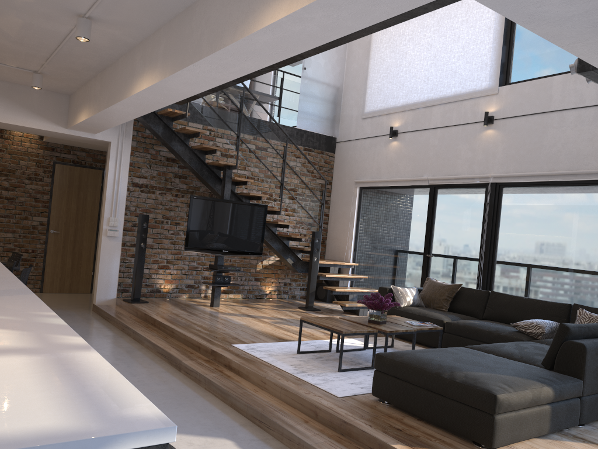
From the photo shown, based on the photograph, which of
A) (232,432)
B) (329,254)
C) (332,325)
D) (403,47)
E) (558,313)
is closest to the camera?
(232,432)

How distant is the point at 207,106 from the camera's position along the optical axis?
22.6 feet

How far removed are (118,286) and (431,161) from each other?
15.9ft

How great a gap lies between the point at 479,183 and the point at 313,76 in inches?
142

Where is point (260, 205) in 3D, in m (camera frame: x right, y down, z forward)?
(-0.56, -0.39, 7.45)

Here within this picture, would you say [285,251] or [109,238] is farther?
[285,251]

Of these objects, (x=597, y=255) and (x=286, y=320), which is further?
(x=286, y=320)

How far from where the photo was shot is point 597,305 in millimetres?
5648

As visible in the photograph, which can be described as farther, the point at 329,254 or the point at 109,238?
the point at 329,254

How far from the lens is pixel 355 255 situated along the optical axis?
348 inches

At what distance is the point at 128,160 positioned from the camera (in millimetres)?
7299

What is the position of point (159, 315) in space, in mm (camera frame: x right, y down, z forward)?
(-1682, 1003, 6226)

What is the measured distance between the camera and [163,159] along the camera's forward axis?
7581 millimetres

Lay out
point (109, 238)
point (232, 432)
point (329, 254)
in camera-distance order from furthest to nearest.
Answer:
point (329, 254) > point (109, 238) > point (232, 432)

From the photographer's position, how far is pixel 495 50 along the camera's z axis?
6.84m

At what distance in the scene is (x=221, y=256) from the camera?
288 inches

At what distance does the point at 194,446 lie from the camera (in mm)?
3143

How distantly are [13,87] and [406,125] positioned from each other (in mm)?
5470

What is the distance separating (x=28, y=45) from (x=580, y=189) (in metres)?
5.98

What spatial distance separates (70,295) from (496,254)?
6505 millimetres

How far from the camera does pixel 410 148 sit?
7936 millimetres

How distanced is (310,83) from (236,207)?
300 cm

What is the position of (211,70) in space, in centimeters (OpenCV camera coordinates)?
(-62, -113, 362)
